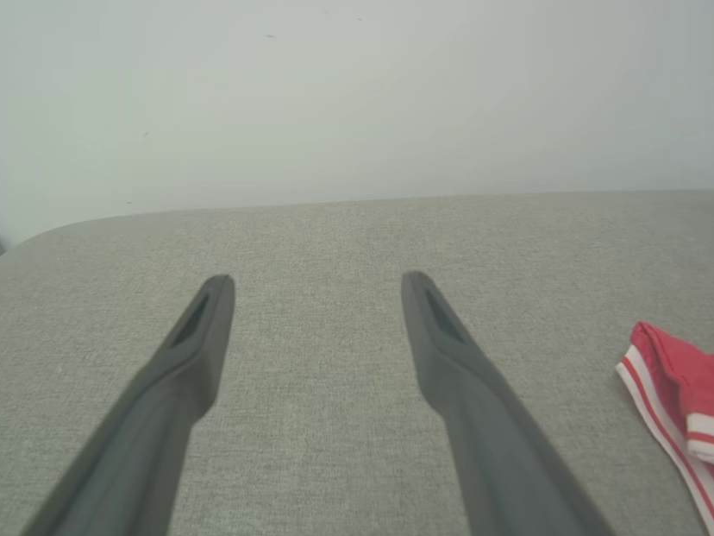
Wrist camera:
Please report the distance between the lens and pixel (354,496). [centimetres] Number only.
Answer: 19.5
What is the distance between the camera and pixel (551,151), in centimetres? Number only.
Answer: 63.3
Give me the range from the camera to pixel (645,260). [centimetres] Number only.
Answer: 33.4
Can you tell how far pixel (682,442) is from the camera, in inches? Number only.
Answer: 8.1
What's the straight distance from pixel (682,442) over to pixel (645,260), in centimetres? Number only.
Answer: 17.1
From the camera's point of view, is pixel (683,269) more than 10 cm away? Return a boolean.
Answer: true
